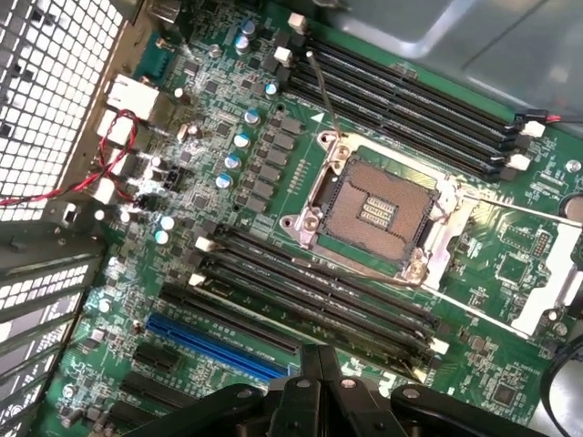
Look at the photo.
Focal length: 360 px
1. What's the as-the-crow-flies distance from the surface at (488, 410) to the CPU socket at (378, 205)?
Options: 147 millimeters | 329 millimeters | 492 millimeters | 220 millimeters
147 millimeters
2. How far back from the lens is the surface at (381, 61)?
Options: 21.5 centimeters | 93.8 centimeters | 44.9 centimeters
21.5 centimeters
